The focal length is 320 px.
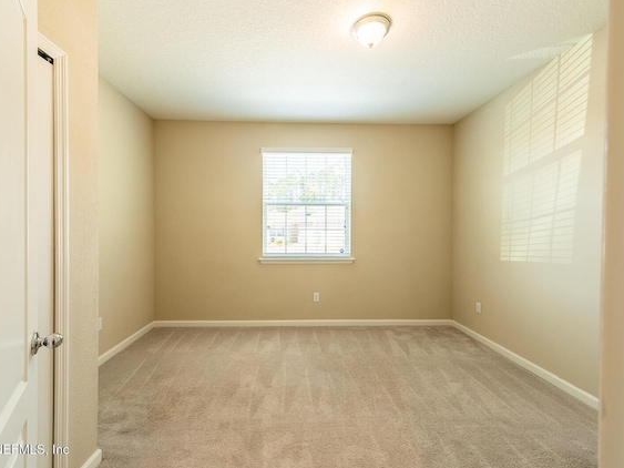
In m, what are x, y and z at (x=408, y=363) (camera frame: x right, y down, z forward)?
(0.90, 1.21, 3.06)

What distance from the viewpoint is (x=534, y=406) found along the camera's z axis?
2.34 meters

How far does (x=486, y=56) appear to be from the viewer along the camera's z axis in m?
2.68

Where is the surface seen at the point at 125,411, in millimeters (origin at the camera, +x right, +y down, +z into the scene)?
(-1268, 1209, 2166)

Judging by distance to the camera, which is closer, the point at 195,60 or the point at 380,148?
the point at 195,60

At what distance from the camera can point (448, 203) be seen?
172 inches

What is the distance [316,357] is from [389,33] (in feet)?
9.32

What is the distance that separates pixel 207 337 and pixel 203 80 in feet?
9.10

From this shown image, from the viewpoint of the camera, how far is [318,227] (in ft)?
14.1

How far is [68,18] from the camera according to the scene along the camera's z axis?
1.45 m

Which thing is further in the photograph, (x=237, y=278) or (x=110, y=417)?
(x=237, y=278)

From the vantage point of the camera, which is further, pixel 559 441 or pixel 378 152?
pixel 378 152

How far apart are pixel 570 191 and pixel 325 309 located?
2838 mm

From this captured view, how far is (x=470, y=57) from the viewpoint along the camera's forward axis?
269 centimetres

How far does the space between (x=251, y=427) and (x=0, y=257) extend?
180cm

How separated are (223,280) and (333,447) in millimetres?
2744

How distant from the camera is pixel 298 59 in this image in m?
2.69

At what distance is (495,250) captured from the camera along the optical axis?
3.46 metres

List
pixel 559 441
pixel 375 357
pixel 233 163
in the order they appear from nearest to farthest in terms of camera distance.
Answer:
pixel 559 441 < pixel 375 357 < pixel 233 163

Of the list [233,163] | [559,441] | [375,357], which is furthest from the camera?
[233,163]

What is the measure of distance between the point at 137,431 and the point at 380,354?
219 centimetres

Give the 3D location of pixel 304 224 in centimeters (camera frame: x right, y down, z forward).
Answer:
(-11, -12, 427)

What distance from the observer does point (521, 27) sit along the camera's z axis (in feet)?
7.60
